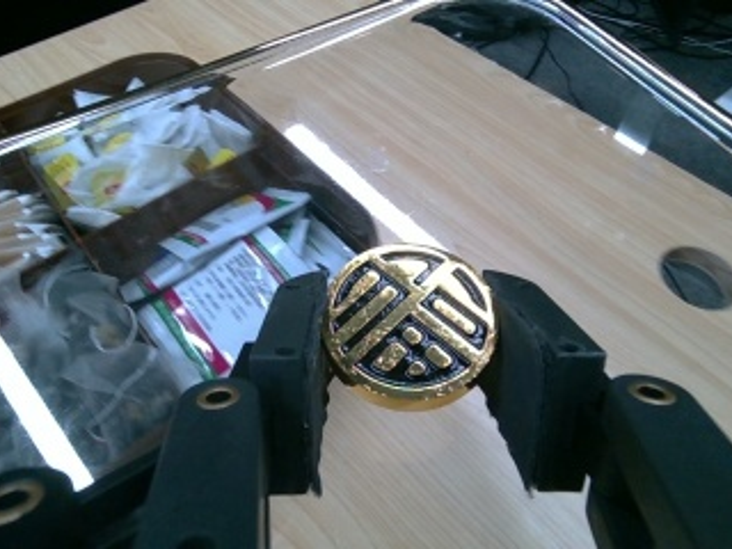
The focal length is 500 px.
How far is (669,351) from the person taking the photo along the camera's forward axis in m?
0.293

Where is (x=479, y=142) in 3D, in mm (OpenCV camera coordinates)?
(89, -103, 392)

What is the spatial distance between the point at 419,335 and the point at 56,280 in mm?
230

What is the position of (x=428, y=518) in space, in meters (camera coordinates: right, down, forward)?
(0.031, 0.118, 0.241)

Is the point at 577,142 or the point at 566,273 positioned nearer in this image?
the point at 566,273

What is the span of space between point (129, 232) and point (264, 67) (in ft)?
0.766

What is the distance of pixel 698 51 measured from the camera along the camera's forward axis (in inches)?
61.88

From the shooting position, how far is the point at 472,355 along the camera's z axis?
0.085 meters

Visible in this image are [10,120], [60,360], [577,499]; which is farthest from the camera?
[10,120]

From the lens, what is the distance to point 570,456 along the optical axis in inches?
2.92

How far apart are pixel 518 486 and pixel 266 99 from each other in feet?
1.132

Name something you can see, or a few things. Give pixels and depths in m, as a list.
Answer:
- box (161, 69): 0.351 m

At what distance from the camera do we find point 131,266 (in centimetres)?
26.3

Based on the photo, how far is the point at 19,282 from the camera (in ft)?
0.817

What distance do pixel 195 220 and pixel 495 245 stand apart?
0.634 feet

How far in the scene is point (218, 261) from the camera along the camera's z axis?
260mm

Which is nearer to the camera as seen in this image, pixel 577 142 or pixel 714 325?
pixel 714 325

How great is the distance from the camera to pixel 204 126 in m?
0.322
